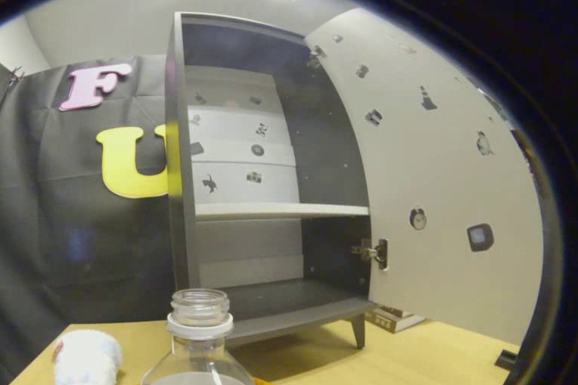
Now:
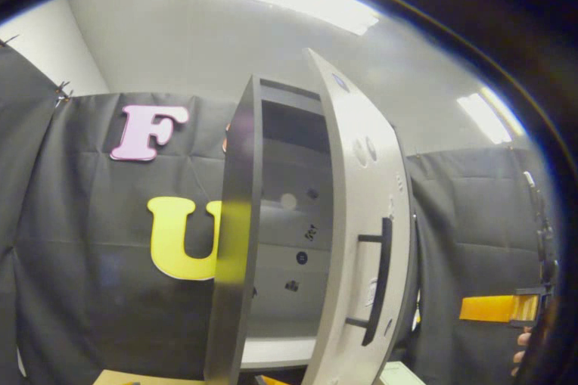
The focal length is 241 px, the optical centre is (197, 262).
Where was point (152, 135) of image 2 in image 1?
[98, 87]
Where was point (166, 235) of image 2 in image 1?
[117, 159]
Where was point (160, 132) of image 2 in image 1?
[105, 84]
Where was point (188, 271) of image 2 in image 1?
[141, 188]
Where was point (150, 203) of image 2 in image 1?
[99, 136]
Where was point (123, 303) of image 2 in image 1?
[78, 236]
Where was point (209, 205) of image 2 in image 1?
[157, 128]
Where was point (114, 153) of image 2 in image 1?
[63, 106]
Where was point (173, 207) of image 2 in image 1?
[122, 135]
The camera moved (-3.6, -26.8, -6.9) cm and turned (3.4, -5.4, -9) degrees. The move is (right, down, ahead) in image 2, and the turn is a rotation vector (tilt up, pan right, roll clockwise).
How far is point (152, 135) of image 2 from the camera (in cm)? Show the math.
Same point in image 1: (98, 87)
Lens distortion: too large to triangulate
Depth: about 83.6 cm
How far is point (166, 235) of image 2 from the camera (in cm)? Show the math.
Same point in image 1: (117, 159)
Lens distortion: too large to triangulate
Depth: about 81.1 cm
